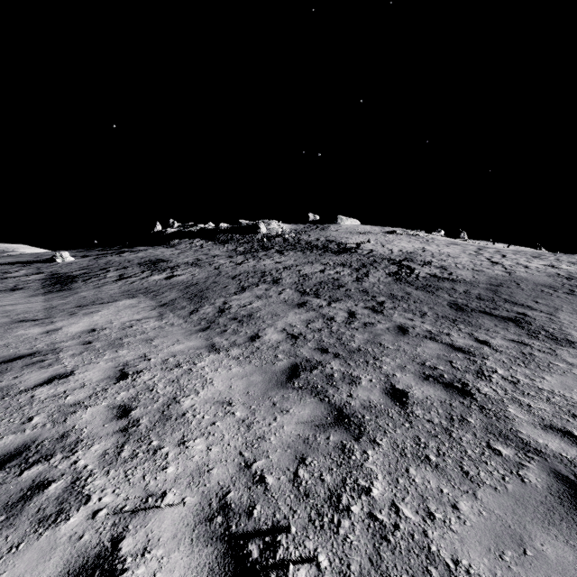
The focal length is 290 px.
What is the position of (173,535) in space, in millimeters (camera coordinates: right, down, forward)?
(-932, 2007, 2340)

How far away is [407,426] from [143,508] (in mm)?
3120

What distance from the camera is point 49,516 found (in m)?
2.46

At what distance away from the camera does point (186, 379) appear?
5.21 m

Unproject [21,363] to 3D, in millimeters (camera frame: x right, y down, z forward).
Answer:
(-5328, 1500, 5750)

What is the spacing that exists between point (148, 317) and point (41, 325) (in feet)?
9.71

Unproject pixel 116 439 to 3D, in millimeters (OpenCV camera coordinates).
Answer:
(-2073, 1823, 3482)

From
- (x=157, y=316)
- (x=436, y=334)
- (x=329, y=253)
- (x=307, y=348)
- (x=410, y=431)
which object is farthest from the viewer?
(x=329, y=253)

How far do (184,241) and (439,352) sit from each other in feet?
146

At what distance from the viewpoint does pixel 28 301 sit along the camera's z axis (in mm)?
12641

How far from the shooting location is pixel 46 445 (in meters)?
3.32

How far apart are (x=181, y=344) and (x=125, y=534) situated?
200 inches

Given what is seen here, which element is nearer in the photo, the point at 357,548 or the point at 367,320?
the point at 357,548

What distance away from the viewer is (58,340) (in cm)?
740

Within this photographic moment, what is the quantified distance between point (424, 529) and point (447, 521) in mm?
243

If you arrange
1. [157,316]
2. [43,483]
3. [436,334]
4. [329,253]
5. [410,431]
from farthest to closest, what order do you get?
[329,253], [157,316], [436,334], [410,431], [43,483]

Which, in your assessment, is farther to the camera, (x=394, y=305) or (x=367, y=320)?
(x=394, y=305)

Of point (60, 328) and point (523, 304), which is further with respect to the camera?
point (523, 304)

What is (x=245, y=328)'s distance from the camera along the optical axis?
8.66 metres

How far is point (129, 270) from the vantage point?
21.1 metres

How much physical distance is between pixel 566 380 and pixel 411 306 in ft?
19.4

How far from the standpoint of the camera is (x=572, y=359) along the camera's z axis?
6.35 m

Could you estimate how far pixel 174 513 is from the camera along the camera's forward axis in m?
2.54
